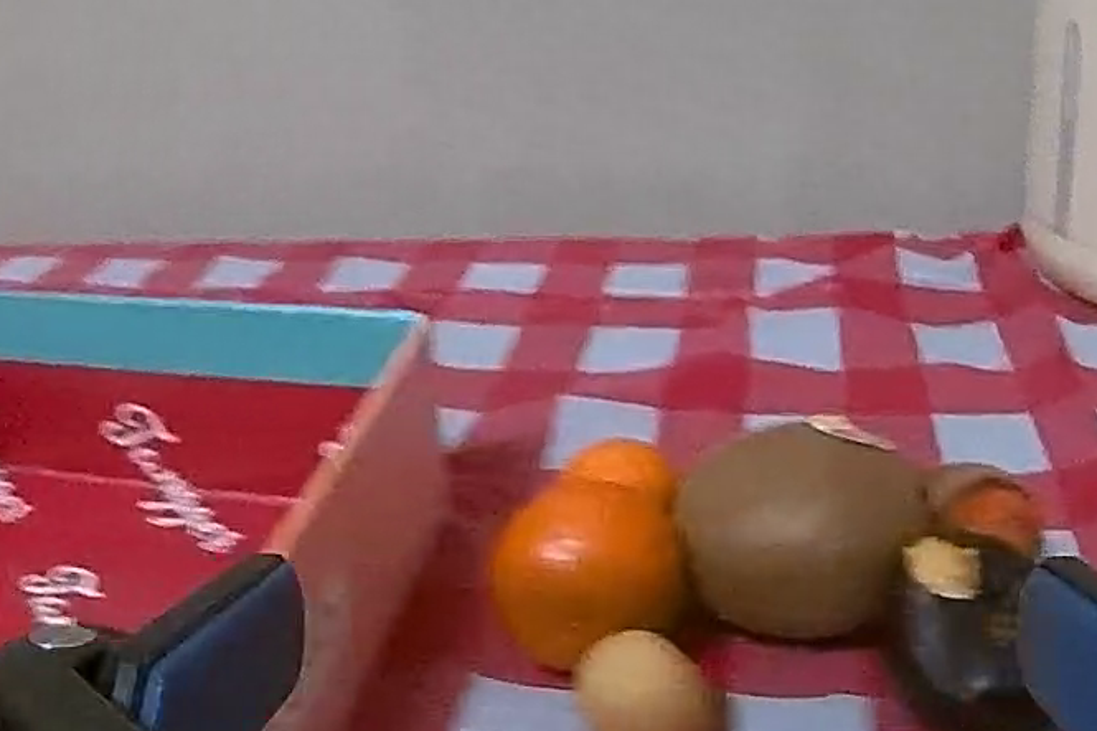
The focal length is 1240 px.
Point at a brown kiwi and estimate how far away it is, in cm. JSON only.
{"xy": [797, 517], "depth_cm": 25.6}
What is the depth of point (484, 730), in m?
0.240
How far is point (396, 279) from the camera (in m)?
0.476
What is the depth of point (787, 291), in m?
0.438
